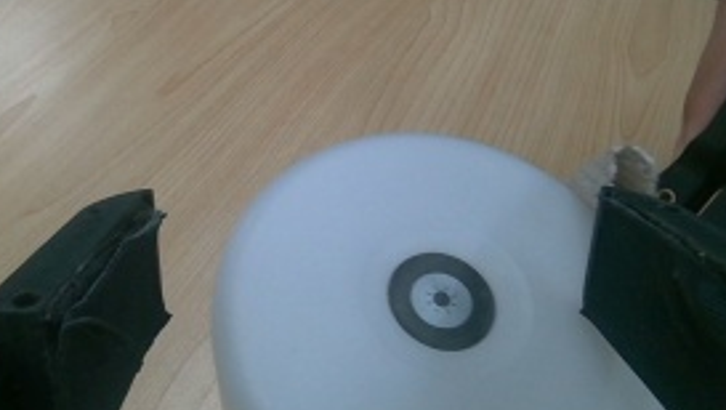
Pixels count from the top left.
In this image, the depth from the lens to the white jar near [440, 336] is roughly 4.0 in.
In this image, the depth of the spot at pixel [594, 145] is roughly 12.3 in.
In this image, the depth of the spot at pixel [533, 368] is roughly 4.0 in.
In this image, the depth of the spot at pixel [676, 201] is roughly 6.4 in.
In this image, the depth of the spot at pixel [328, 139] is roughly 11.3 in.
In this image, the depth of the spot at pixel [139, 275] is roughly 3.2 in.
